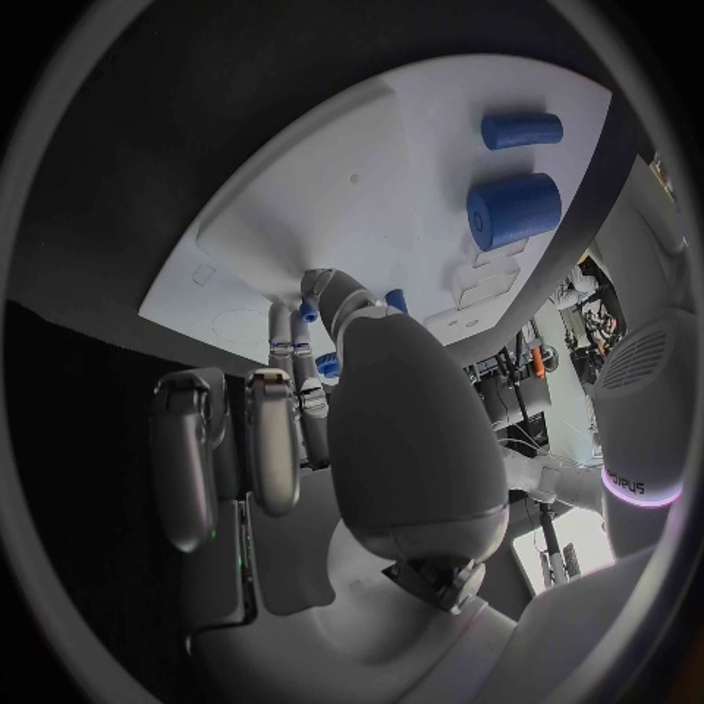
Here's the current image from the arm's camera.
Relative to the camera, the point at column 216, row 307 sits at a depth of 14.3 cm.
The camera is separated from the point at column 499, row 357 by 75.8 cm.
The point at column 481, row 189 lies at roughly 8.6 cm from the camera.
The range from the camera to the point at column 517, row 383 is 71.0 cm.
The scene depth at the point at column 198, row 197 is 7.4 cm.
Looking through the camera, the point at column 390, row 263 is about 13.1 cm away.
The distance from the camera to the point at column 236, row 187 is 7.0 cm.
